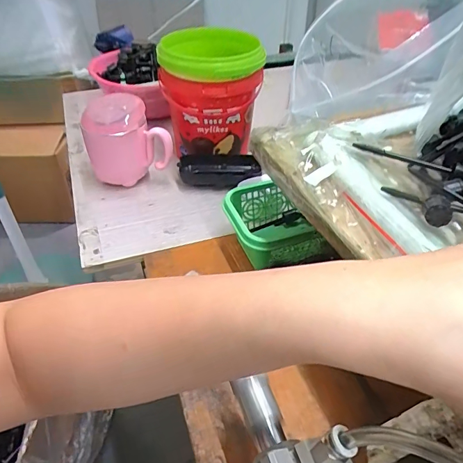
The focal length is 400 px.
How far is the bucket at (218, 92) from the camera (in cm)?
56.0
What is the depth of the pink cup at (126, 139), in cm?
52.0
